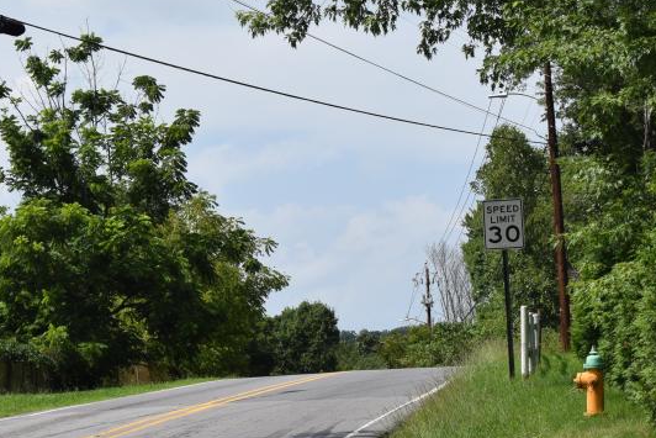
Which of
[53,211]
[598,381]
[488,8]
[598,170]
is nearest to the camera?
[598,381]

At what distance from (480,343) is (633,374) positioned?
1680cm

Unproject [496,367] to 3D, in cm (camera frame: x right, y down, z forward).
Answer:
(341, 300, 2491)

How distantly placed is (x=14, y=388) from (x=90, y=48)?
59.7ft

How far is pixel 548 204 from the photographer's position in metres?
59.2

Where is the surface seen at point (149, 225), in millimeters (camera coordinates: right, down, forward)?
(-6951, 255, 49313)

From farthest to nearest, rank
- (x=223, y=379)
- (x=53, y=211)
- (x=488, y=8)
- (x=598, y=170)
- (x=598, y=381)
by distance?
(x=53, y=211), (x=223, y=379), (x=488, y=8), (x=598, y=170), (x=598, y=381)

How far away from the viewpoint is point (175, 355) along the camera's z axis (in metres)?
51.9

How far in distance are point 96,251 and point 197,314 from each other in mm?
4843

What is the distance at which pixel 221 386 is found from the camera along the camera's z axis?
32934mm

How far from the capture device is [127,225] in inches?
1927

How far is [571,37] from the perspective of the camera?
19343 mm

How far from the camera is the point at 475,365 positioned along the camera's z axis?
26.5 metres

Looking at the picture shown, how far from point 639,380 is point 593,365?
2.71ft

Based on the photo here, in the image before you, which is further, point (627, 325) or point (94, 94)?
point (94, 94)

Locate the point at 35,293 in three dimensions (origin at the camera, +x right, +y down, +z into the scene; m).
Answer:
(-10.85, 2.77, 47.02)

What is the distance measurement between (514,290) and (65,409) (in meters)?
39.3

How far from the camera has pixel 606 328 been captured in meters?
21.1

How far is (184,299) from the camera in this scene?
49104mm

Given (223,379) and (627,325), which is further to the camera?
(223,379)

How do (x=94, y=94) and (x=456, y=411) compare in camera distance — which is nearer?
(x=456, y=411)

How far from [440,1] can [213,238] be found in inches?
1238

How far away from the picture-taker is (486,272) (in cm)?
7863
